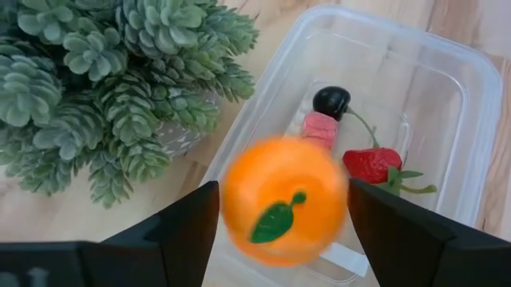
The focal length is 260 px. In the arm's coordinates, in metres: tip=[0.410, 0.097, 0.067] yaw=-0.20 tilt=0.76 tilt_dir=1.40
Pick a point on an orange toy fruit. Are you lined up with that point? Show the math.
Orange toy fruit: pixel (284, 202)
Where the gripper would land, going straight down: (281, 191)
Error right in the image ≈ -0.001 m
Error up in the image ≈ -0.009 m
Image right, in the arm's axes = (cos(yaw), sin(yaw)) = (cos(-0.20), sin(-0.20)) = (0.980, -0.199)
Image up, in the arm's axes = (-sin(yaw), cos(yaw)) = (0.199, 0.980)
Move = error right × image right + error up × image up = -0.001 × (0.980, -0.199) + (-0.009) × (0.199, 0.980) = (-0.003, -0.009) m
Target = tip + move = (0.410, 0.097) + (-0.003, -0.009) = (0.407, 0.088) m
Distance to move = √((-0.003)² + (-0.009)²) = 0.009 m
Lined up (within 0.02 m)? 0.009 < 0.02, so yes
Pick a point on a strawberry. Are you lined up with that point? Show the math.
Strawberry: pixel (371, 163)
Where the gripper would land, going straight down: (281, 191)
Error right in the image ≈ 0.056 m
Error up in the image ≈ 0.026 m
Image right, in the arm's axes = (cos(yaw), sin(yaw)) = (cos(-0.20), sin(-0.20)) = (0.980, -0.199)
Image up, in the arm's axes = (-sin(yaw), cos(yaw)) = (0.199, 0.980)
Move = error right × image right + error up × image up = 0.056 × (0.980, -0.199) + 0.026 × (0.199, 0.980) = (0.060, 0.014) m
Target = tip + move = (0.410, 0.097) + (0.060, 0.014) = (0.470, 0.111) m
Distance to move = √(0.060² + 0.014²) = 0.062 m
Lined up (within 0.02 m)? 0.062 ≥ 0.02, so no
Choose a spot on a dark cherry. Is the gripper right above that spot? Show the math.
Dark cherry: pixel (330, 101)
Where the gripper would land, going straight down: (281, 191)
Error right in the image ≈ 0.038 m
Error up in the image ≈ 0.071 m
Image right, in the arm's axes = (cos(yaw), sin(yaw)) = (cos(-0.20), sin(-0.20)) = (0.980, -0.199)
Image up, in the arm's axes = (-sin(yaw), cos(yaw)) = (0.199, 0.980)
Move = error right × image right + error up × image up = 0.038 × (0.980, -0.199) + 0.071 × (0.199, 0.980) = (0.051, 0.062) m
Target = tip + move = (0.410, 0.097) + (0.051, 0.062) = (0.461, 0.159) m
Distance to move = √(0.051² + 0.062²) = 0.080 m
Lined up (within 0.02 m)? 0.080 ≥ 0.02, so no
